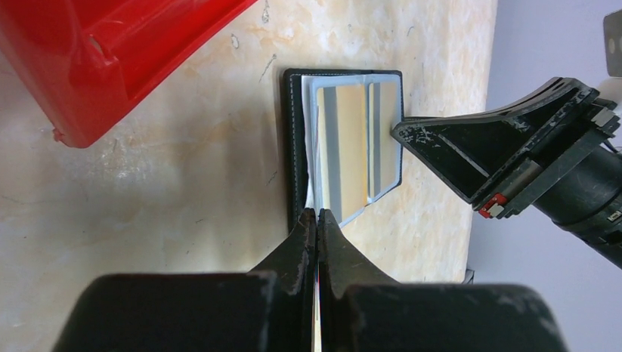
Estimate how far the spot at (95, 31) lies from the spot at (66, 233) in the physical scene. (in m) 0.070
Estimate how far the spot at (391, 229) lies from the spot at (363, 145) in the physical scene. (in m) 0.124
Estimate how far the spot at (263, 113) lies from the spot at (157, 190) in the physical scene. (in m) 0.064
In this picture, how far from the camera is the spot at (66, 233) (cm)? 10.4
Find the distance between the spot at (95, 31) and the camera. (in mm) 65
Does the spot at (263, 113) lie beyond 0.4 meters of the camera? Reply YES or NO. NO
